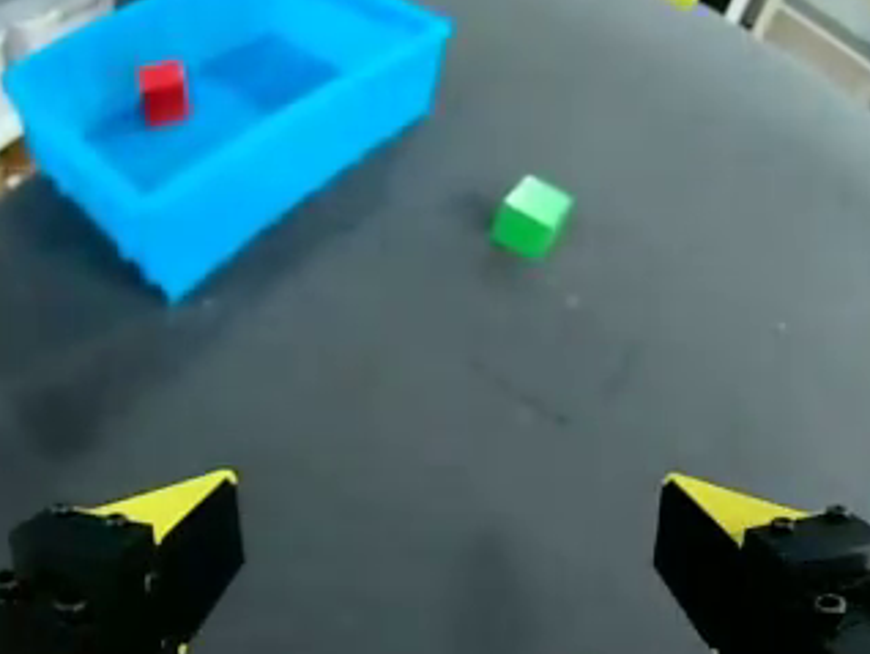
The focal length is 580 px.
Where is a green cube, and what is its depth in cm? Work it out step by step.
Pixel: (537, 209)
Endpoints: (515, 250), (548, 184)
Apparent size = √((548 − 515)² + (250 − 184)²) = 74 px
Physical size ≈ 4.1 cm
Depth = focal length × physical size ÷ apparent size = 580 × 4.1 ÷ 74 = 32.1 cm
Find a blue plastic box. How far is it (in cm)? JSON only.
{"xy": [310, 64], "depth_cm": 39.7}
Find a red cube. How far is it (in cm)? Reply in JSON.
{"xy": [160, 80], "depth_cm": 31.2}
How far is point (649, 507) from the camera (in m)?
0.24
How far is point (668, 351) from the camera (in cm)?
29.8
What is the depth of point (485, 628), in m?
0.19
